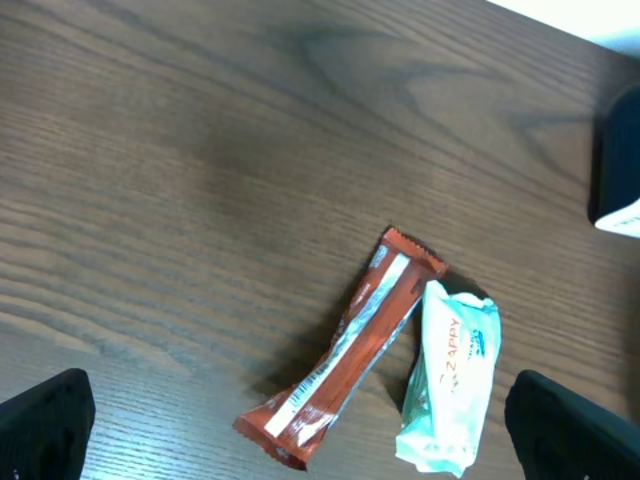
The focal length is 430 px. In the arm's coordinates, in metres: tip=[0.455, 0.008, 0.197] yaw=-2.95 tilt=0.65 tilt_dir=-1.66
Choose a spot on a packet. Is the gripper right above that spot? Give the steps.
Packet: pixel (448, 392)
Going straight down, the gripper lands at: (233, 340)
Gap right in the image ≈ 0.129 m
Gap up in the image ≈ -0.029 m
Image right, in the arm's axes = (cos(yaw), sin(yaw)) = (cos(-2.95), sin(-2.95)) = (-0.982, -0.190)
Image up, in the arm's axes = (-sin(yaw), cos(yaw)) = (0.190, -0.982)
Move = gap right * image right + gap up * image up = 0.129 * (-0.982, -0.190) + (-0.029) * (0.190, -0.982) = (-0.132, 0.004) m
Goal = tip + move = (0.455, 0.008) + (-0.132, 0.004) = (0.323, 0.012) m
Length of the move = sqrt((-0.132)^2 + 0.004^2) = 0.132 m
Lined up (within 0.02 m)? 0.132 >= 0.02, so no
